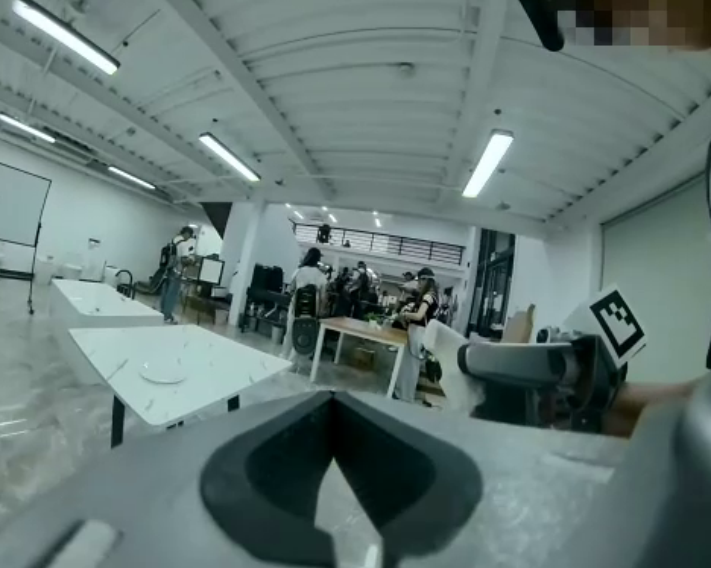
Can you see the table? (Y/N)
Y.
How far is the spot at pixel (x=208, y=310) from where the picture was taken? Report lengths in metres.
It's about 4.24 m away.
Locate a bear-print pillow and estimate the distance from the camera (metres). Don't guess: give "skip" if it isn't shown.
skip
